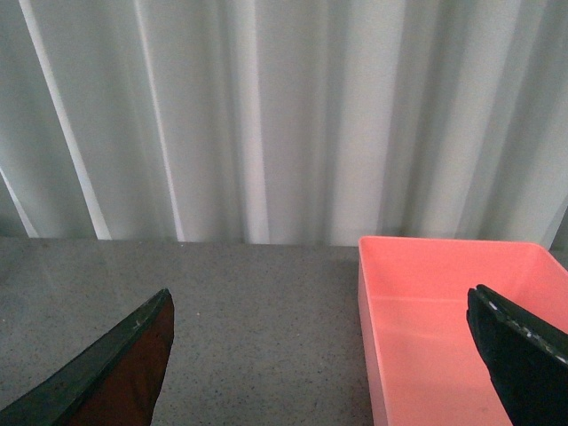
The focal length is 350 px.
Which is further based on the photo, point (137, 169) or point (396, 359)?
point (137, 169)

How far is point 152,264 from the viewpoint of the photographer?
618 millimetres

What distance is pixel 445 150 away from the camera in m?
0.548

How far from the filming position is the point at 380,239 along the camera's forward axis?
0.494m

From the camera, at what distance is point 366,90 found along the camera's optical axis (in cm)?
52.4

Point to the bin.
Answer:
[444, 329]

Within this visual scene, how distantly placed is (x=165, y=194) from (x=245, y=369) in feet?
1.201

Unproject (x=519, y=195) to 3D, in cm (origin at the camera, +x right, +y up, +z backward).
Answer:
(39.5, 3.6, -58.8)

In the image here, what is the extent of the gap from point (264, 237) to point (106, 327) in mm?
300

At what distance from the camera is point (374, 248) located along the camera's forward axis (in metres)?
0.502

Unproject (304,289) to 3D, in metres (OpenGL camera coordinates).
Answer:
(0.032, -0.113, -0.552)

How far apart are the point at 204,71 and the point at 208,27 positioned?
2.47 inches

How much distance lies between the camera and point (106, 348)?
0.242ft

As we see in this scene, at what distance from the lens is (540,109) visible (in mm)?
523

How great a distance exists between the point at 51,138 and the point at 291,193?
1.430 feet

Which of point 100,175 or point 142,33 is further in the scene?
point 100,175

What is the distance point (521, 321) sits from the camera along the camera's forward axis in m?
0.080
